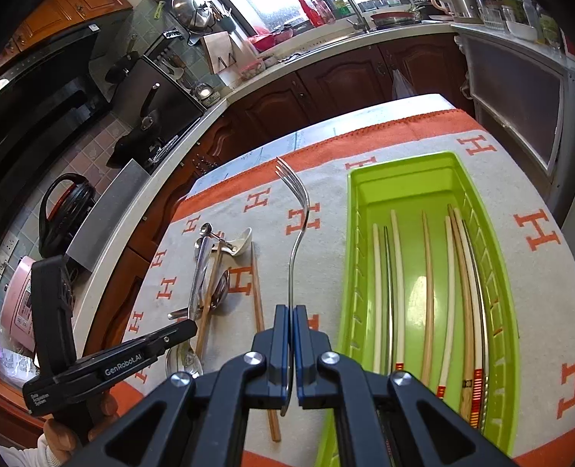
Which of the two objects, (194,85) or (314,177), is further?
(194,85)

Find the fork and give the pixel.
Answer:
[306,207]

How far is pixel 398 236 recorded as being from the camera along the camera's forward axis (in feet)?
0.663

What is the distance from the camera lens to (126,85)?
75.8 centimetres

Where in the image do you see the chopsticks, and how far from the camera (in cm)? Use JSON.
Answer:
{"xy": [429, 290], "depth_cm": 15.7}

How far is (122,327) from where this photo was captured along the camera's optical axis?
17.10 inches

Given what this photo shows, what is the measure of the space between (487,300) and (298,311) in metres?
0.145

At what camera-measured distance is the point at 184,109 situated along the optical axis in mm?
888

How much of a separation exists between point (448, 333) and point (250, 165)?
1.555 feet

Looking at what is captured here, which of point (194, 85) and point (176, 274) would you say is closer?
point (176, 274)

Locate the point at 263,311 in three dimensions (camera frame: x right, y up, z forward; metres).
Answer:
(-0.026, -0.081, 0.236)

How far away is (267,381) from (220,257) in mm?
279

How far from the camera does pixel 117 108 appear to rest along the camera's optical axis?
0.867m

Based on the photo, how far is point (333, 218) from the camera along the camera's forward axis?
268 mm

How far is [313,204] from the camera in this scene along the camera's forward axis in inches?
11.88

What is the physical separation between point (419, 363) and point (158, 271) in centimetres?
46.0

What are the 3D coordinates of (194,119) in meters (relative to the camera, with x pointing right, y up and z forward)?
(-0.433, 0.542, 0.946)

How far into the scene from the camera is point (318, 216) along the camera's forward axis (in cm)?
28.3

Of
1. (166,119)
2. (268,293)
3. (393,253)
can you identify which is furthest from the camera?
(166,119)
